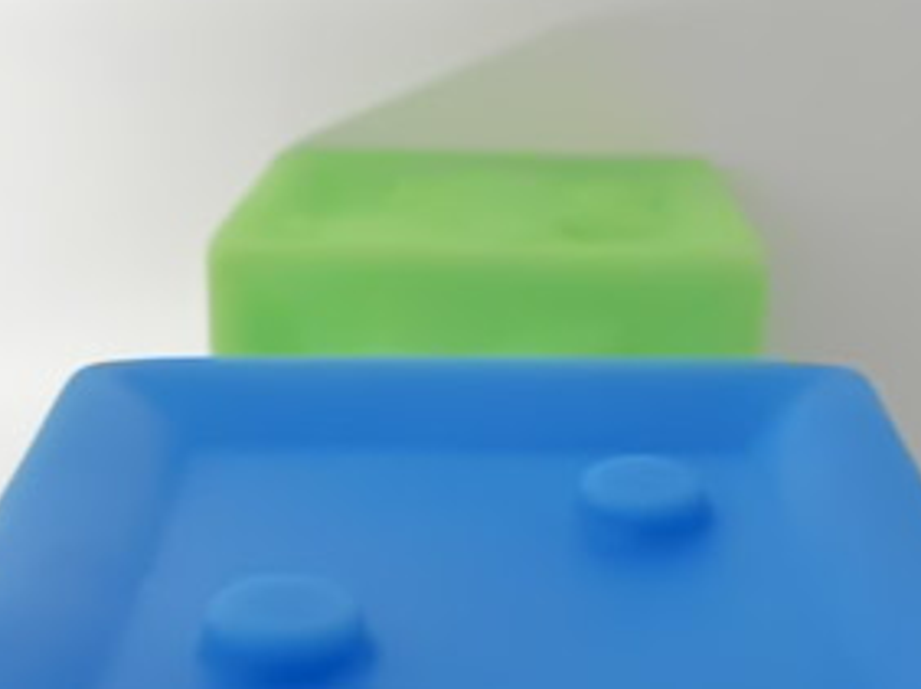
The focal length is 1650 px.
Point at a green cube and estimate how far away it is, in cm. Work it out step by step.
Position in the image: (357, 253)
Endpoints: (210, 251), (762, 251)
Size in the image = 762 - 210 = 552 px
Physical size ≈ 5.1 cm
Distance = focal length × physical size / size in the image = 1650 × 5.1 / 552 = 15.2 cm
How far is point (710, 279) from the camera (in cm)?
15.1
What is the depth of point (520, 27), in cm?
19.6
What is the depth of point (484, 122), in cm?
19.9
